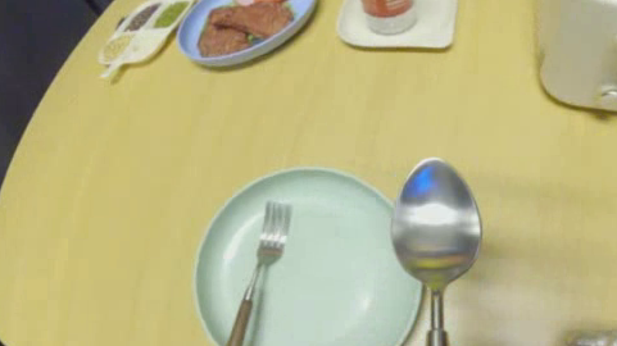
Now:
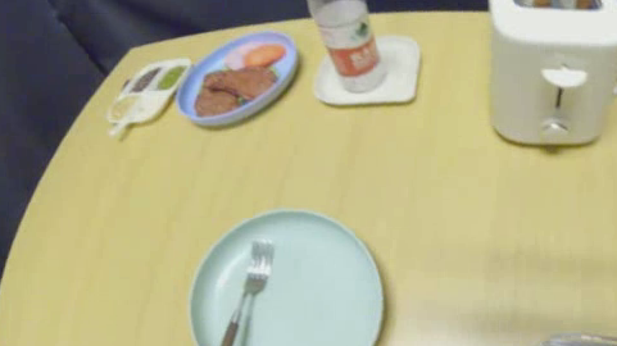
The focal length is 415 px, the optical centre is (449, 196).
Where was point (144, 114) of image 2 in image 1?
[139, 54]
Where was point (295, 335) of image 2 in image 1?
[316, 313]
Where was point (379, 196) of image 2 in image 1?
[411, 154]
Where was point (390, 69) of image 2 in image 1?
[424, 12]
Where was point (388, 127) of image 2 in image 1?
[421, 76]
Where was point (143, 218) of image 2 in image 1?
[138, 173]
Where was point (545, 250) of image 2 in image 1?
[592, 225]
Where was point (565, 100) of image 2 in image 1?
out of view
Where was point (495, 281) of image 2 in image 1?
[539, 257]
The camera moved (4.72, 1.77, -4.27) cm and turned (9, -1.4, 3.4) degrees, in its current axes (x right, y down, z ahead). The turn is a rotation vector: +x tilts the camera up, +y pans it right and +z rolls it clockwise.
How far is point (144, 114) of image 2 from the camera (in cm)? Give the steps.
In image 1: (139, 54)
Lens distortion: too large to triangulate
Depth by eye ≈ 52.3 cm
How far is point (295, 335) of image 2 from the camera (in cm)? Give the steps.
In image 1: (316, 313)
Lens distortion: too large to triangulate
Depth by eye ≈ 34.5 cm
